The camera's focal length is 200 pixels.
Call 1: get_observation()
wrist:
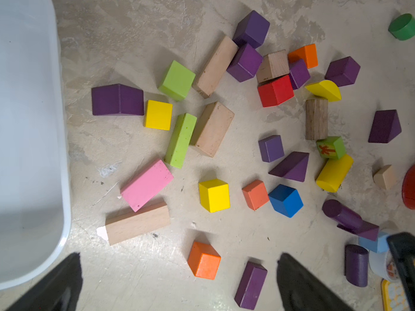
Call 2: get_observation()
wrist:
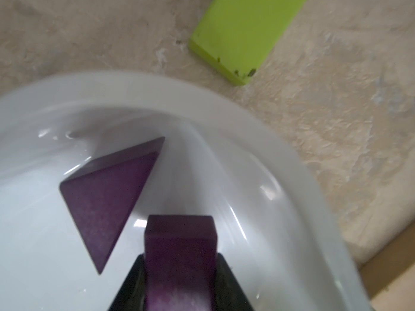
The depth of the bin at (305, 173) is eleven centimetres.
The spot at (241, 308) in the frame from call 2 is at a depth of seven centimetres.
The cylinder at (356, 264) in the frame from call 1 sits thirty-nine centimetres from the camera.
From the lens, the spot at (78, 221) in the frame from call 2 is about seven centimetres away.
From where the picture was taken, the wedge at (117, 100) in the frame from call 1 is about nineteen centimetres away.
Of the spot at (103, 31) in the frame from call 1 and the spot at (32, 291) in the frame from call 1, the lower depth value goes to the spot at (32, 291) in the frame from call 1.
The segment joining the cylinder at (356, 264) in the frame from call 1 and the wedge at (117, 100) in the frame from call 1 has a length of forty-six centimetres.
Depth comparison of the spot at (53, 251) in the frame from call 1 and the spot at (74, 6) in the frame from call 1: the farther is the spot at (74, 6) in the frame from call 1.
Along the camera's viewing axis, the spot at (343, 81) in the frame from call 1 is thirty-four centimetres out.
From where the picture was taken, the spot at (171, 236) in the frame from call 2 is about seven centimetres away.
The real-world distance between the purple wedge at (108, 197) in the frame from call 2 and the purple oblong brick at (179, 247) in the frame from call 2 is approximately three centimetres.
